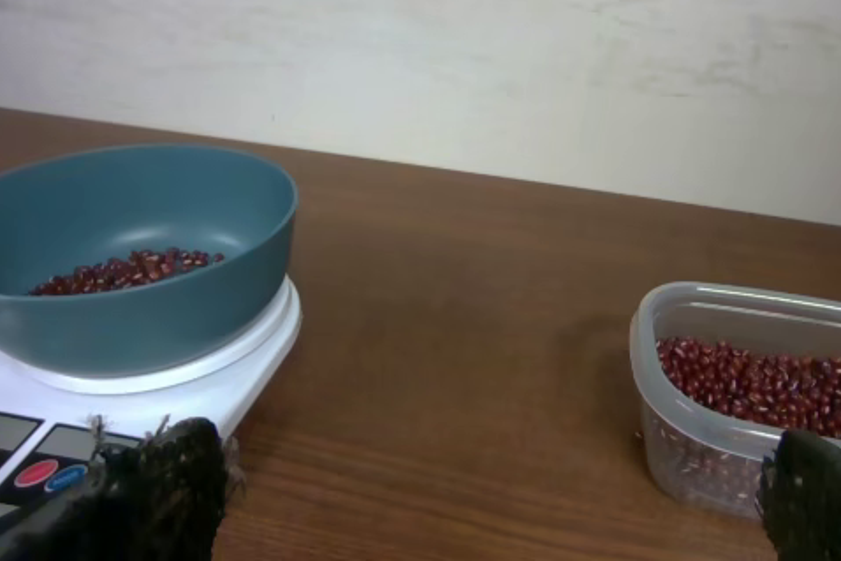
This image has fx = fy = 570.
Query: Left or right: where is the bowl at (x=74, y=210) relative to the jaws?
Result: Left
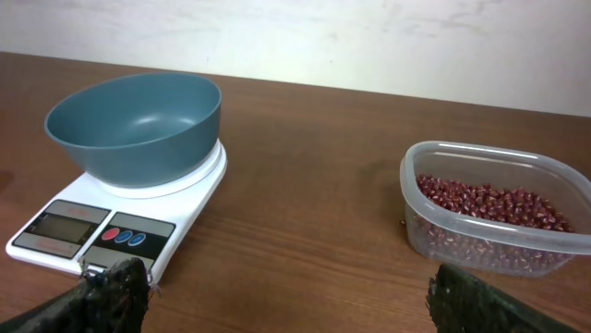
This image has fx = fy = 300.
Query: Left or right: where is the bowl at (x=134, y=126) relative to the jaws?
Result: Left
